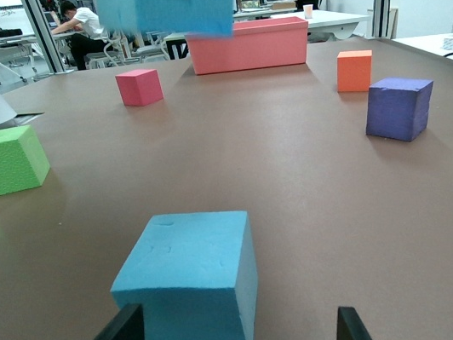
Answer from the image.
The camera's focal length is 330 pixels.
- L/R of the blue block at (190, 272) w.r.t. gripper: left
- sideways alignment to the green cube at (20, 164): 270 mm to the left
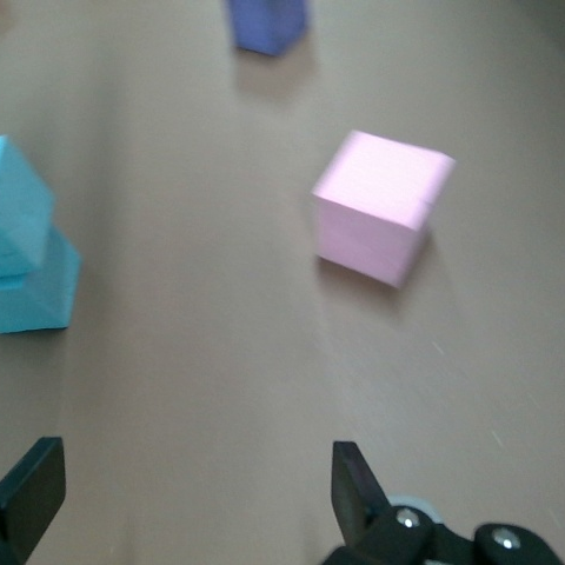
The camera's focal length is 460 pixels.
- L/R of the carried blue block at (267, 26) w.r.t. gripper: right
